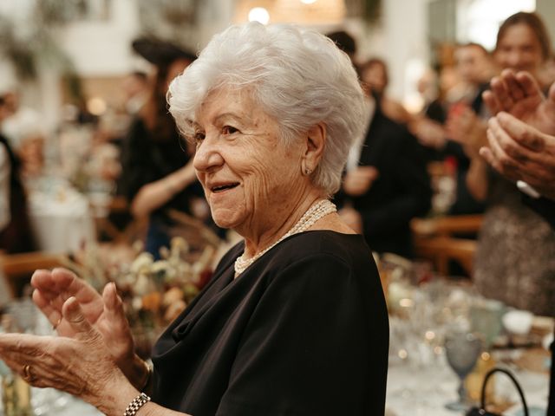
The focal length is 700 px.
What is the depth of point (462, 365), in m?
2.09
